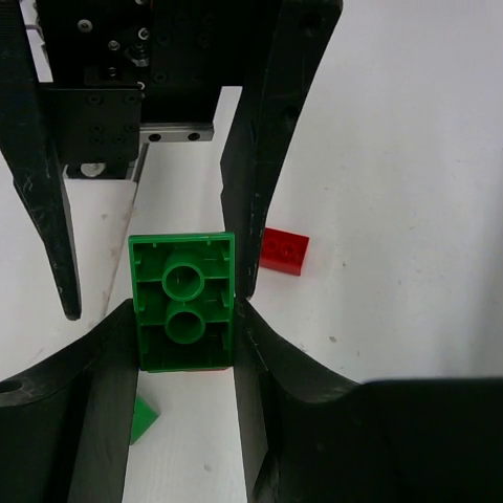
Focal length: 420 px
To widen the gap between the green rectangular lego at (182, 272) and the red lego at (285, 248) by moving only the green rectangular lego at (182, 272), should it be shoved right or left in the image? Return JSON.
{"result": "left"}
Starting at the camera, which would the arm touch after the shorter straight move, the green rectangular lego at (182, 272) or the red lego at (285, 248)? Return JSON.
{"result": "the green rectangular lego"}
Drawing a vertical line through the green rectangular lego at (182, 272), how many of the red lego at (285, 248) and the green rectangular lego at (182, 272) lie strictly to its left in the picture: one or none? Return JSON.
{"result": "none"}
